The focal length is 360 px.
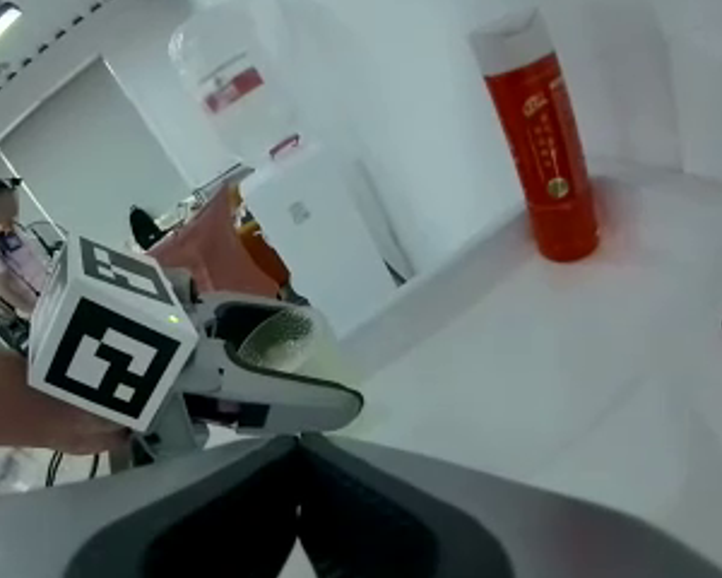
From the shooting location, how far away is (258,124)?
0.961m

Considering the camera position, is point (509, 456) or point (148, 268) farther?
point (509, 456)

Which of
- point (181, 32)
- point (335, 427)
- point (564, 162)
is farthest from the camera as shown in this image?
point (181, 32)

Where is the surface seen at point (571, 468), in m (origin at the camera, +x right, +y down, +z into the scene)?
(0.139, 0.117, 0.217)

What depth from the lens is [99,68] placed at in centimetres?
295.5

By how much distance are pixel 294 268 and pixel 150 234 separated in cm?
360.1

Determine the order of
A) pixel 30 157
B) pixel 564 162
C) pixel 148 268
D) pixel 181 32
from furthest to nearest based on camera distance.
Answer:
1. pixel 30 157
2. pixel 181 32
3. pixel 564 162
4. pixel 148 268

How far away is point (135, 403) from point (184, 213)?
4469mm

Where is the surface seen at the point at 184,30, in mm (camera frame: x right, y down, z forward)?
(-465, -713, 769)

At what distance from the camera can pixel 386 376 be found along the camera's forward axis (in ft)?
1.093

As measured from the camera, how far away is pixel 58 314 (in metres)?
0.126

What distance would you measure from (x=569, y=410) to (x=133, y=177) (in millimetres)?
4636

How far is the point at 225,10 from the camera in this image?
30.88 inches

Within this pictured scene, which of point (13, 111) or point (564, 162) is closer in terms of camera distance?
point (564, 162)

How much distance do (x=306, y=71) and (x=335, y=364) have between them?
1.070 m

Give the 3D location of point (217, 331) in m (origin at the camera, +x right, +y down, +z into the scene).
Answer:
(-0.104, 0.032, 0.252)

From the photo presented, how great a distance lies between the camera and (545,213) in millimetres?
305

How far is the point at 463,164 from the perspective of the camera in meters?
0.598

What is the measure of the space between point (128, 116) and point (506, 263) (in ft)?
14.684

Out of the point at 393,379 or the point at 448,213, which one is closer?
the point at 393,379

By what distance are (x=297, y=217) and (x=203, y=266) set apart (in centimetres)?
43.8

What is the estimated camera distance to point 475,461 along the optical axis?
0.248 metres

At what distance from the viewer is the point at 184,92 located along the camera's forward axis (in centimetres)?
332.5
